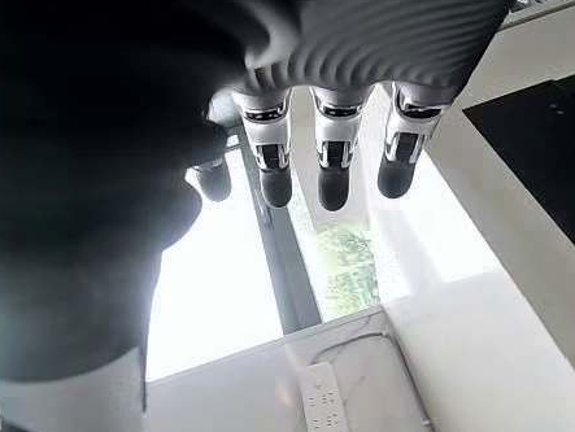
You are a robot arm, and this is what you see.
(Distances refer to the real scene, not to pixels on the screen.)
Q1. Pixel (322, 17) from pixel (122, 430), distance? No need to be exact.
A1. ~8 cm

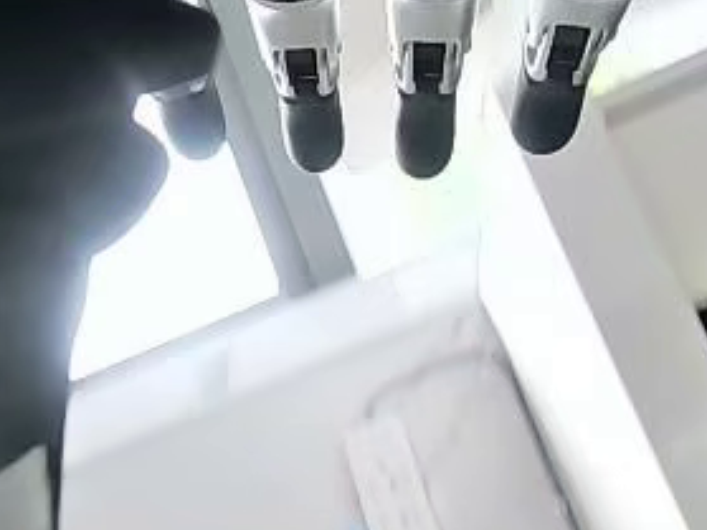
Q2. Pixel (464, 475) from pixel (424, 384), distance? No need to be exact.
A2. ~11 cm

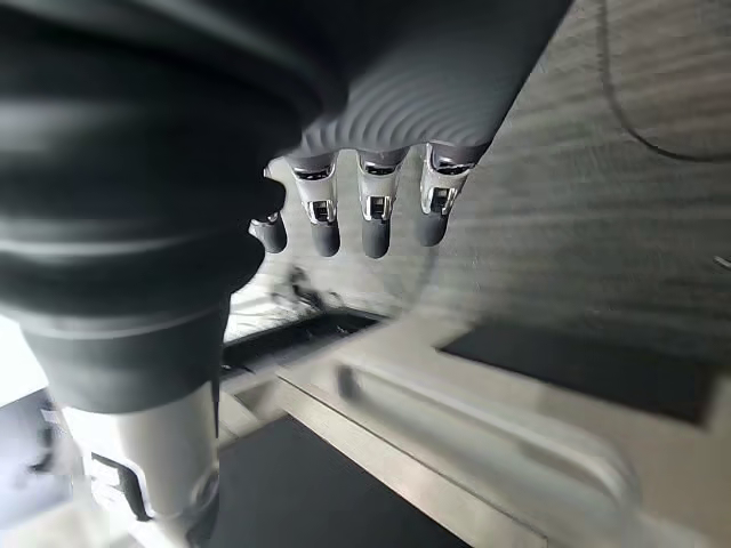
Q3. Pixel (101, 290) from pixel (717, 137), distance? No need to be exact.
A3. ~67 cm

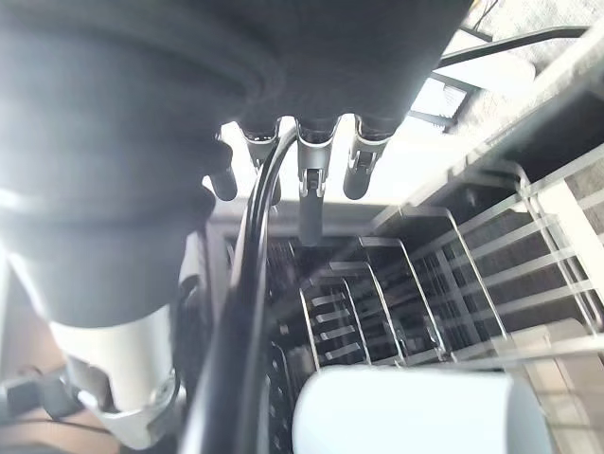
Q4. Pixel (69, 288) from pixel (257, 201), distance? No need to be exact.
A4. ~6 cm

